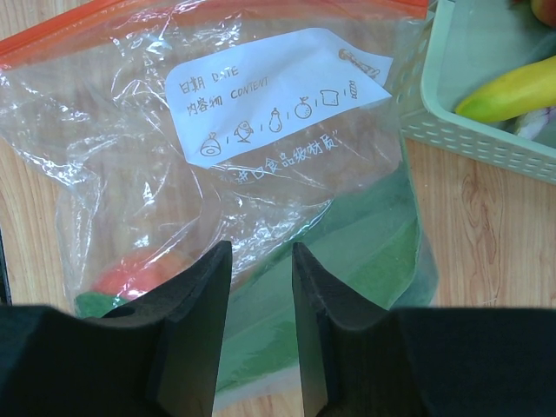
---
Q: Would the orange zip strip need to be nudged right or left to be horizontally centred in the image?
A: Right.
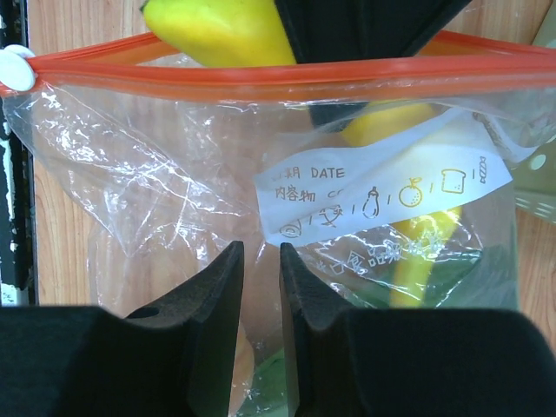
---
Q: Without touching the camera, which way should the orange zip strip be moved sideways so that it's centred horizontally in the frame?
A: Left.
